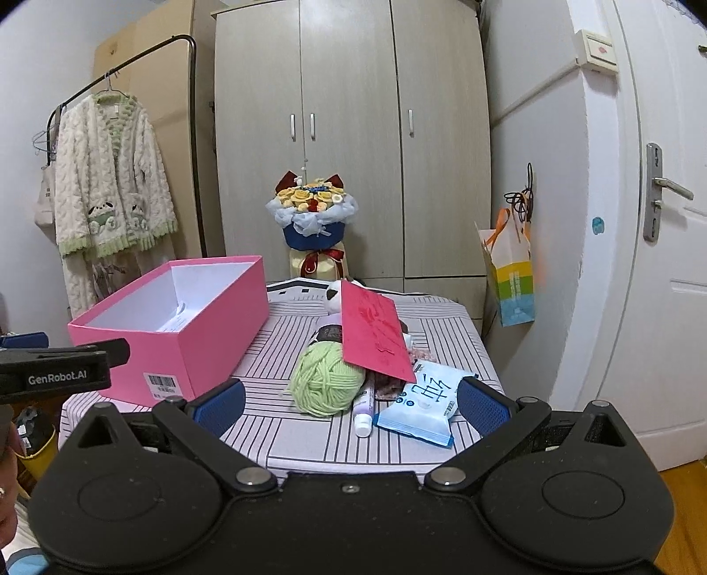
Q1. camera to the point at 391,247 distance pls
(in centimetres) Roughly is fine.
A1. 122cm

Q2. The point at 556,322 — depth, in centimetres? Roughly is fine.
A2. 69cm

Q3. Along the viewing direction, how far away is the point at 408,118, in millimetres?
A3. 1030mm

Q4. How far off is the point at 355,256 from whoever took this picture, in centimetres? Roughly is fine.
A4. 123cm

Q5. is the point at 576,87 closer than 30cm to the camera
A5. No

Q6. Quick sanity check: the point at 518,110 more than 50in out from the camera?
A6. No

